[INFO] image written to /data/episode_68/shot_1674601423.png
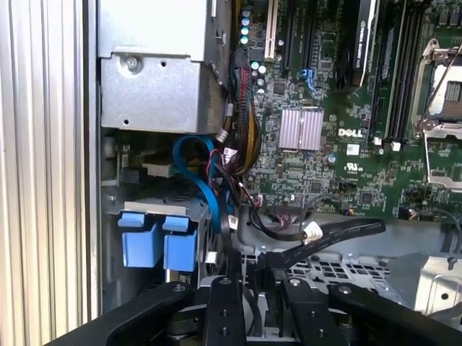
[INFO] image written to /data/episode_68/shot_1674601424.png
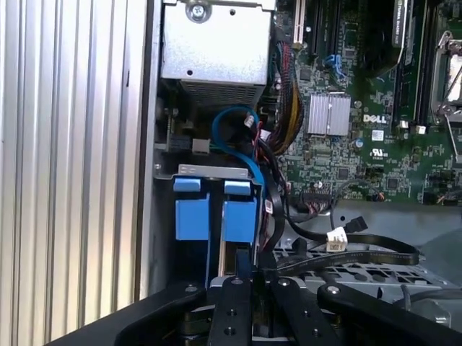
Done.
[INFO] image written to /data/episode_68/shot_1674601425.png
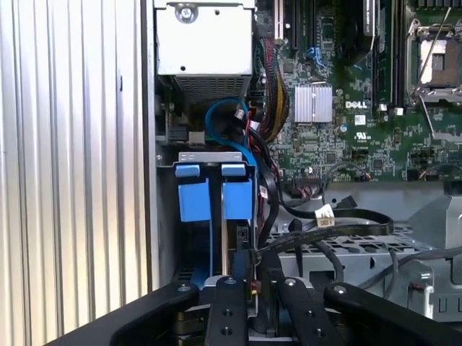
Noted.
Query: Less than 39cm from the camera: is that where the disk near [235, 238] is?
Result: Yep.
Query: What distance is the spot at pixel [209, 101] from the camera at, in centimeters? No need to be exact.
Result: 26cm.
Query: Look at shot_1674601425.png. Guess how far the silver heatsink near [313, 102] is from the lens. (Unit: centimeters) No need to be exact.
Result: 33cm.
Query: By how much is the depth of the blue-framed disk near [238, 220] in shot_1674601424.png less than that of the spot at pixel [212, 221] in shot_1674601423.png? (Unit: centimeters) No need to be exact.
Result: 6cm.
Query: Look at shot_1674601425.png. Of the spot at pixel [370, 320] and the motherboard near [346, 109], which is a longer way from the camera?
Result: The motherboard near [346, 109].
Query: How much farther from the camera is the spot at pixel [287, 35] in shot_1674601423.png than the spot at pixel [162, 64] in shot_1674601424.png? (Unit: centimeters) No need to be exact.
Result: 13cm.
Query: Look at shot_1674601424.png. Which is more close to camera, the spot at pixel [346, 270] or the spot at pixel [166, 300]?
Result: The spot at pixel [166, 300].
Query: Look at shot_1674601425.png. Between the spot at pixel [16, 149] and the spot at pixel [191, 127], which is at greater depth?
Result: The spot at pixel [16, 149].
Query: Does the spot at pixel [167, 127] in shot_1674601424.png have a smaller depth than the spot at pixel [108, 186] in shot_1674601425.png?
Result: Yep.
